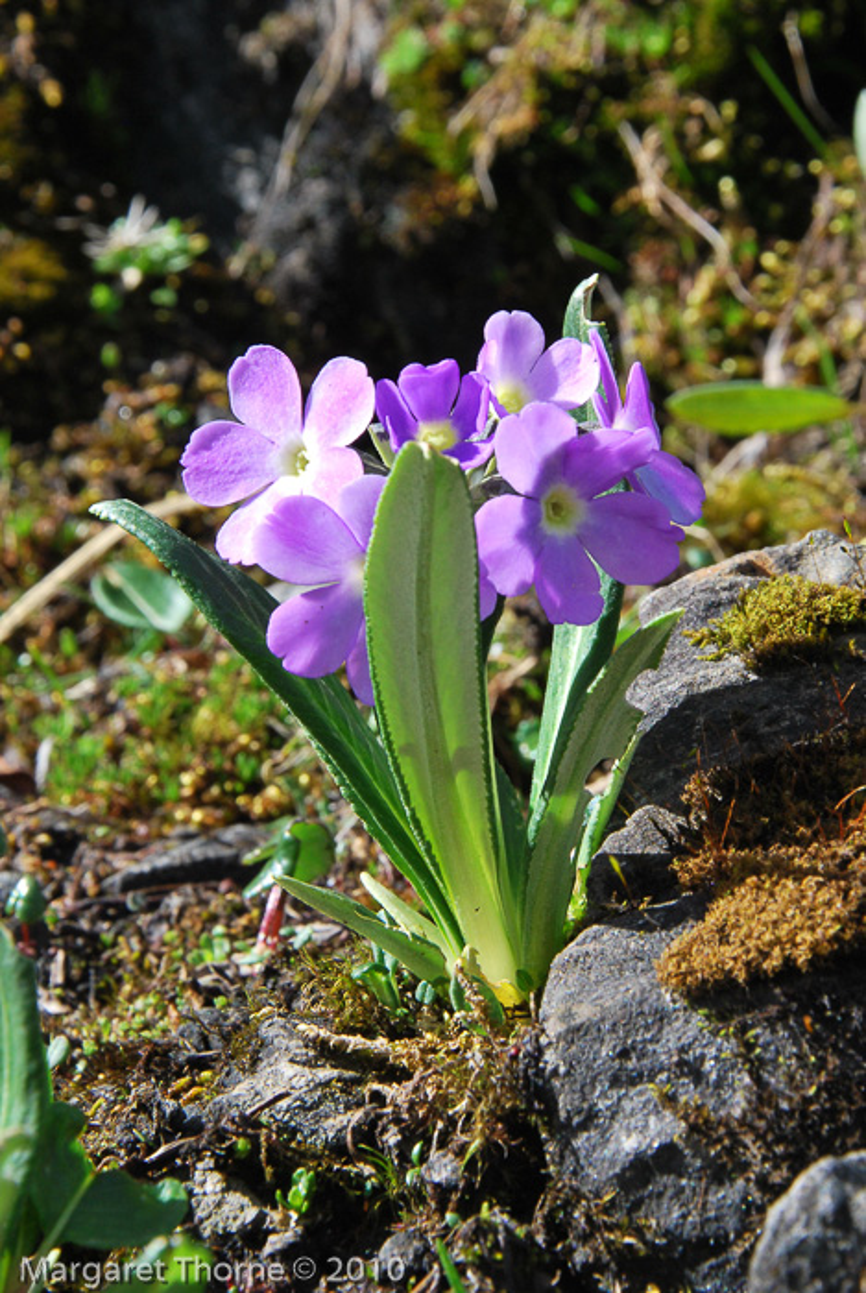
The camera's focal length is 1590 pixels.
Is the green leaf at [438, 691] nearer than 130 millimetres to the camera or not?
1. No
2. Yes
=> 1
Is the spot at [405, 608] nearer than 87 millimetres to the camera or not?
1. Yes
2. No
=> 2
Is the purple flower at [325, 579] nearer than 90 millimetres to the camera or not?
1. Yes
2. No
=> 2
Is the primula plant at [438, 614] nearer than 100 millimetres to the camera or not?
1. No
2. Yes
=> 1
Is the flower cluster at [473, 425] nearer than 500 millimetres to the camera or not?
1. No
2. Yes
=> 2
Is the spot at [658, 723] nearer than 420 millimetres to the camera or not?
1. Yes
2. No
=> 1
